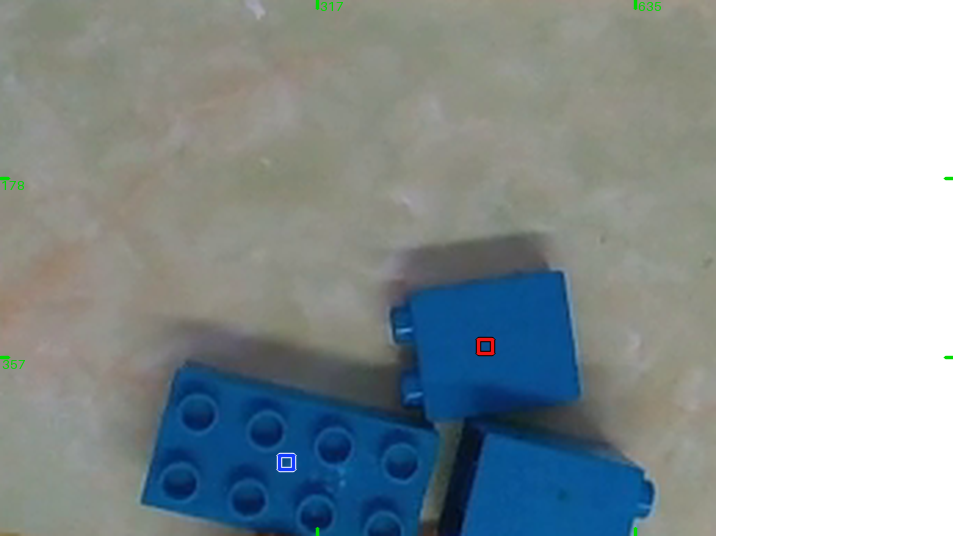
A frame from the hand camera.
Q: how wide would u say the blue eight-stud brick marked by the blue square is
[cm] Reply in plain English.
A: The blue eight-stud brick marked by the blue square has a width of 3.3 cm.
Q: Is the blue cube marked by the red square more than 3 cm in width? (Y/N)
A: Y
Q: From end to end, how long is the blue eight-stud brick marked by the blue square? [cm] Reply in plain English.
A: Measured end to end, the blue eight-stud brick marked by the blue square is approximately 6.5 cm.
